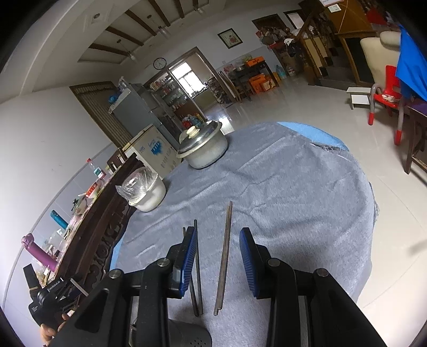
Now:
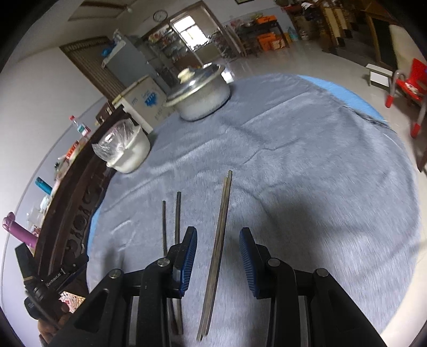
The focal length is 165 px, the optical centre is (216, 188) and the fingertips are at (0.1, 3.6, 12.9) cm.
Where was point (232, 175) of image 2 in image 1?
[232, 203]
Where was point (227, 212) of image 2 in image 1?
[230, 226]
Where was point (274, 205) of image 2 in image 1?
[259, 217]
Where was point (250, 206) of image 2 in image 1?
[244, 220]
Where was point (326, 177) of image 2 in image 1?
[292, 194]
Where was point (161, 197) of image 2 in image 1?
[181, 225]
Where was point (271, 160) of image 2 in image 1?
[256, 190]
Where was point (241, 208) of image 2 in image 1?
[239, 222]
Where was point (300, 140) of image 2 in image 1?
[276, 174]
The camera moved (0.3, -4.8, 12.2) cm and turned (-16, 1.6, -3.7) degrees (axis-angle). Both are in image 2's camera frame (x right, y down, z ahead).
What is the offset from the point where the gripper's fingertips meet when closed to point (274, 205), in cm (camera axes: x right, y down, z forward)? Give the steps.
Match in image 1: (259, 217)
Lens distortion: small
Corrected for the turn = (259, 217) rotated by (16, -1.6, 3.7) degrees = (253, 173)
Disparity in y = 173 − 205 = -32 px
Pixels from centre = 173 − 188 = -15 px
Depth = (focal length × move down − pixels from centre × move ahead) / disparity = (165 × (-4.8) − (-15) × 12.2) / (-32) = (-792 − (-183)) / (-32) = -609 / (-32) = 19.0 cm
Right of the camera ≈ 7.0 cm
Down from the camera ≈ 2.1 cm
Offset = (right, down, depth) − fingertips = (7.0, 2.1, 19.0) − (0.1, 3.6, 12.9) = (6.9, -1.5, 6.1) cm
Between the fingers? no
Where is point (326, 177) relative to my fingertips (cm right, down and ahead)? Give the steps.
Match in image 1: (292, 194)
Lens distortion: too large to triangulate
Depth ≈ 17.8 cm
Right of the camera ≈ 14.2 cm
Down from the camera ≈ -1.4 cm
Offset = (right, down, depth) − fingertips = (14.2, -1.4, 17.8) − (0.1, 3.6, 12.9) = (14.1, -5.0, 4.9) cm
Between the fingers? no
